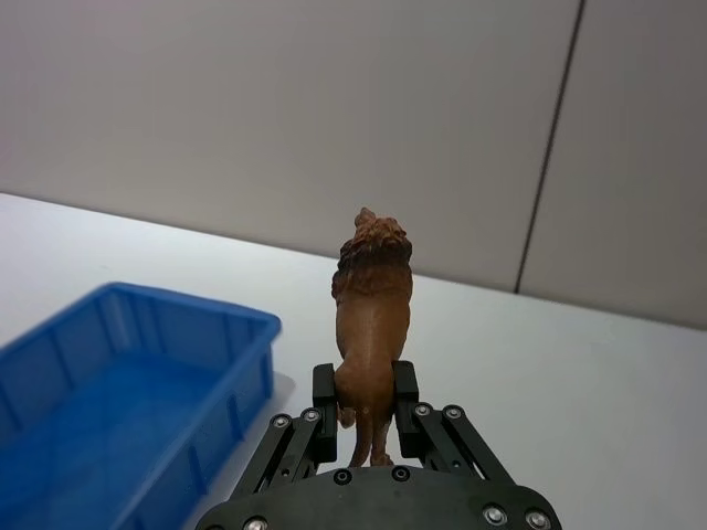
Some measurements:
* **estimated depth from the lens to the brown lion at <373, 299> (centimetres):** 16.3
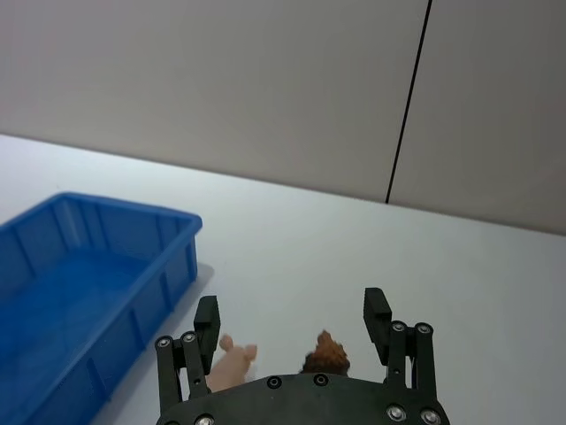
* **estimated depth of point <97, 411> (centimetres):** 25.4
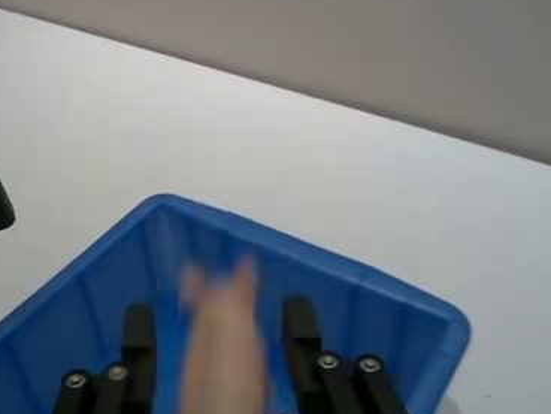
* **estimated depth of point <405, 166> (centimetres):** 46.2
